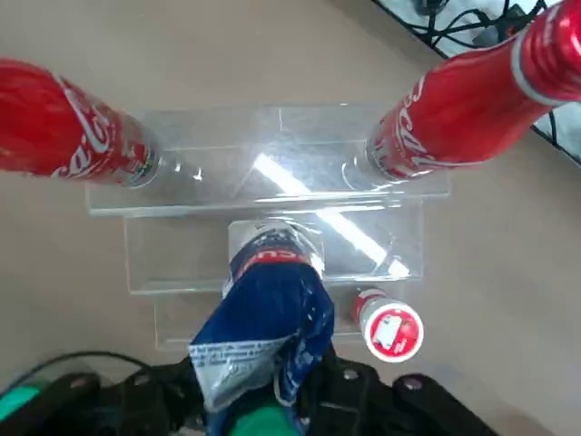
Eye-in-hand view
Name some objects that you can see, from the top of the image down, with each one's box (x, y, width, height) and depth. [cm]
1. red Coca-Cola bottle: [359, 0, 222, 181], 13.6 cm
2. red Coca-Cola bottle: [0, 59, 176, 128], 15.1 cm
3. clear acrylic display stand: [86, 104, 364, 113], 26.9 cm
4. clear acrylic display stand: [124, 200, 299, 94], 42.8 cm
5. clear acrylic display stand: [154, 282, 255, 70], 43.1 cm
6. small red white container: [354, 289, 70, 73], 31.9 cm

